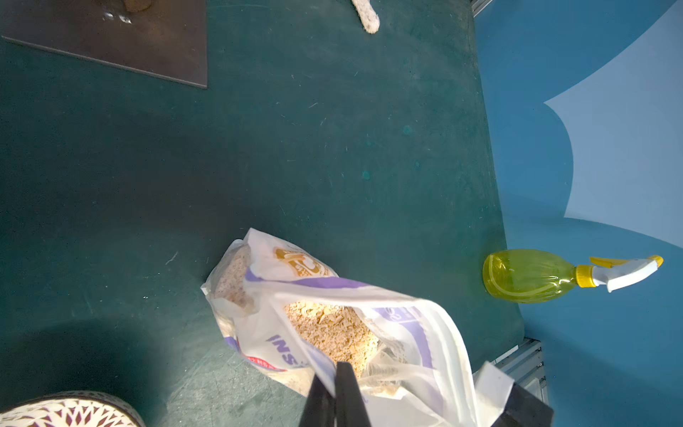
The surface at (150, 38) to the surface at (212, 97), how far? Report lengths in centimeters. Round it. Reply in plain English.
Answer: Roughly 7 cm.
please estimate depth for the surface at (555, 119)
Report lengths in centimeters. Round it. Reply in plain English.
Answer: Somewhere near 43 cm.
How far would I have to move to get from the surface at (555, 119) to the surface at (586, 160) in a straight line? Report lengths in centimeters. Round it. Reply in plain English.
Answer: 8 cm
How far is the surface at (527, 190) from me, looking through this camera? Report lengths in centimeters. Round it. Reply in plain English.
Answer: It's 48 cm away.
Which of the surface at (212, 97) and the surface at (425, 207) is at the front, depth-wise? Reply in plain English.
Answer: The surface at (212, 97) is the nearer one.
Say whether the surface at (586, 160) is located less than 70 cm from the camera that shot this. (yes/no)
Answer: Yes.
How far does the camera sit from the surface at (150, 38)? Report lengths in centimeters. Round it. Reply in plain English.
Answer: I'd say 23 cm.
